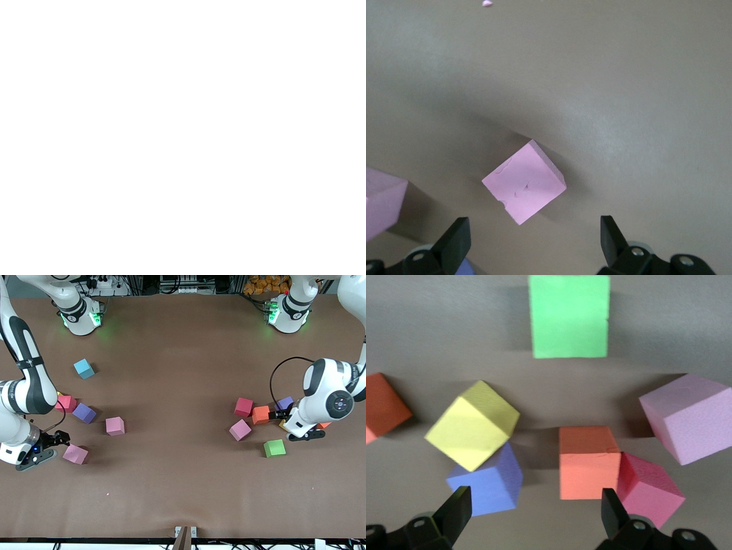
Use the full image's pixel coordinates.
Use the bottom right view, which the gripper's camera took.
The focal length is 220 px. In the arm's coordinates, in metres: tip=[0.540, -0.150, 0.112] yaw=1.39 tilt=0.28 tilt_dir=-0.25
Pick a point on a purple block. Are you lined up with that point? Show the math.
Purple block: at (486, 484)
Going straight down, the gripper lands at: (544, 429)
Gap right in the picture ≈ -0.060 m
Gap up in the picture ≈ -0.037 m
Picture right, in the arm's axes = (cos(yaw), sin(yaw)) = (cos(1.39), sin(1.39)) = (0.180, 0.984)
Picture up, in the arm's axes = (-sin(yaw), cos(yaw)) = (-0.984, 0.180)
Move = gap right × picture right + gap up × picture up = -0.060 × (0.180, 0.984) + (-0.037) × (-0.984, 0.180) = (0.026, -0.066) m
Goal = tip + move = (0.540, -0.150) + (0.026, -0.066) = (0.566, -0.216) m
Length of the move = √(0.026² + (-0.066)²) = 0.071 m
Lined up (within 0.02 m)? 0.071 ≥ 0.02, so no
